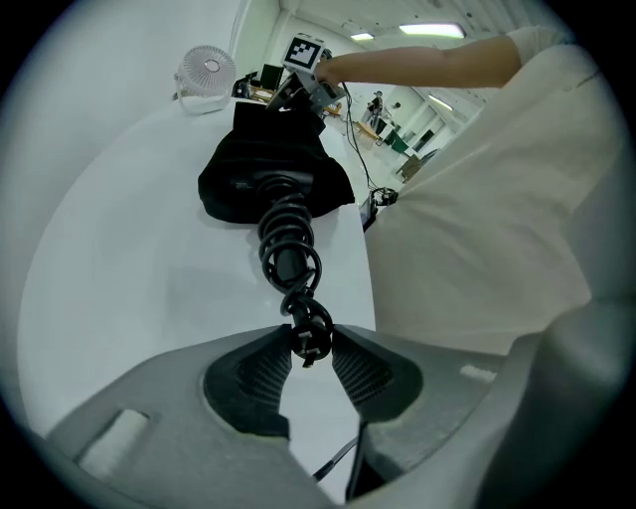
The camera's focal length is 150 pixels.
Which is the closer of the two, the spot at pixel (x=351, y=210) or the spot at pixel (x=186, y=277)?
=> spot at pixel (x=186, y=277)
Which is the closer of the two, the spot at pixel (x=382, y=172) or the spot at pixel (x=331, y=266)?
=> spot at pixel (x=331, y=266)
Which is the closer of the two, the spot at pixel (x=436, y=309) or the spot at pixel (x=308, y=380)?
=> spot at pixel (x=308, y=380)
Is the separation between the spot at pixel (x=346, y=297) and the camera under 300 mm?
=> Yes
